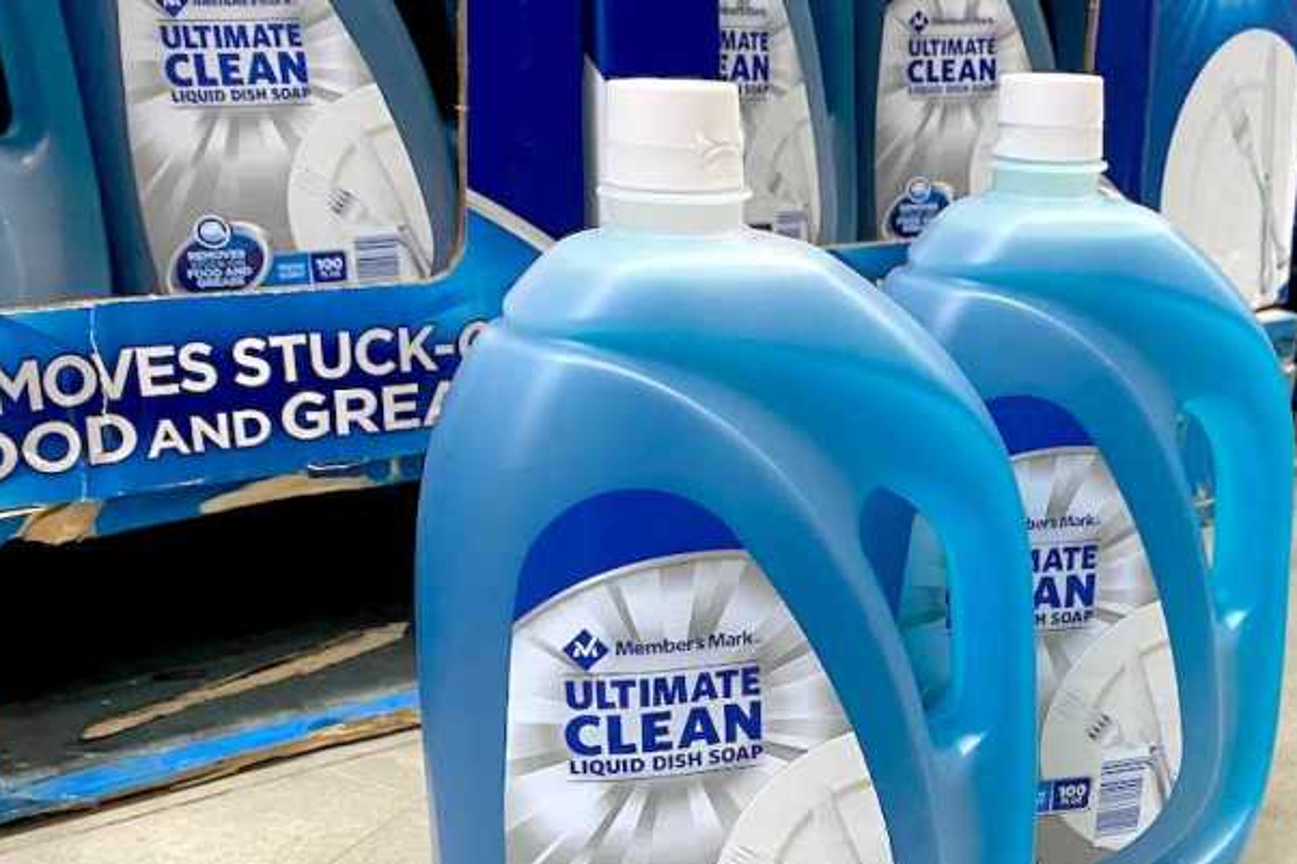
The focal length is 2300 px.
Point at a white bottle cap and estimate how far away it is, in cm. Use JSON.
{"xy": [673, 138], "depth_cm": 61.1}
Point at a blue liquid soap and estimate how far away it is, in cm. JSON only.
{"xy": [712, 684], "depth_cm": 64.2}
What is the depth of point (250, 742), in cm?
90.3
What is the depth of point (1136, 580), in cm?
75.6
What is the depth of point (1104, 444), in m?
0.74
